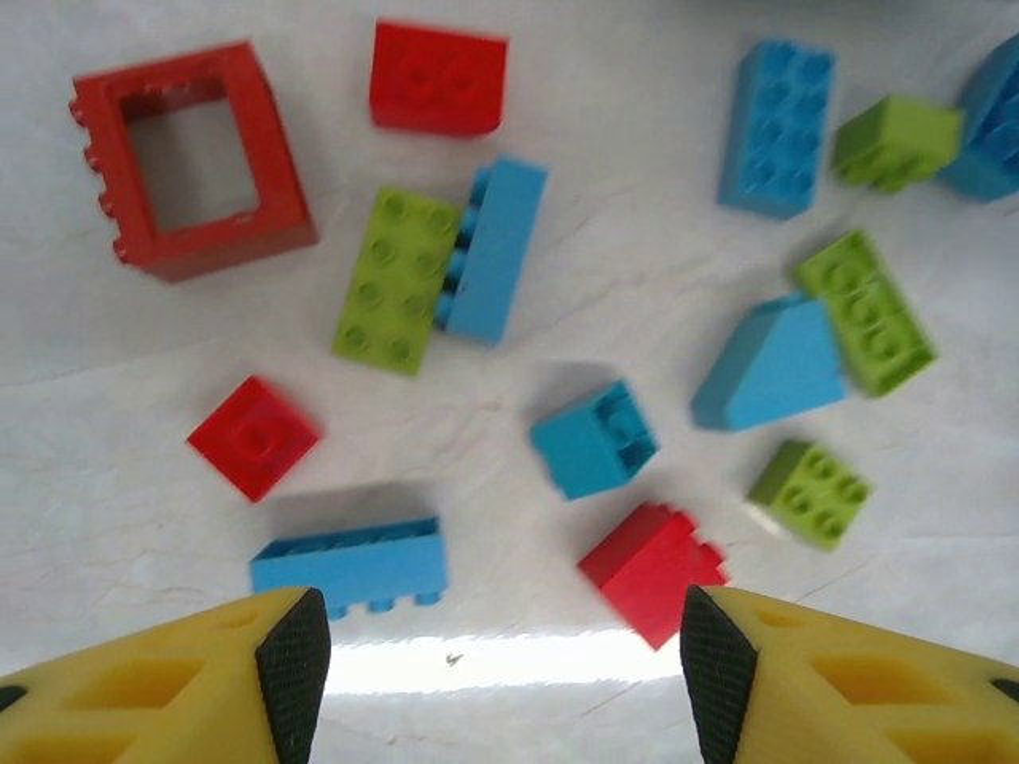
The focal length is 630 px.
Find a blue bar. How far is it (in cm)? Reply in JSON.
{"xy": [494, 249], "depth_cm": 21.4}
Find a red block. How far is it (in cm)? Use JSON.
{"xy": [437, 75], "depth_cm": 22.3}
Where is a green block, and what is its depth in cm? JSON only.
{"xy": [865, 311], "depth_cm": 25.6}
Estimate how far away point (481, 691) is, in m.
0.240
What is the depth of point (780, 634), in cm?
7.2
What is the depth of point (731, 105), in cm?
25.9
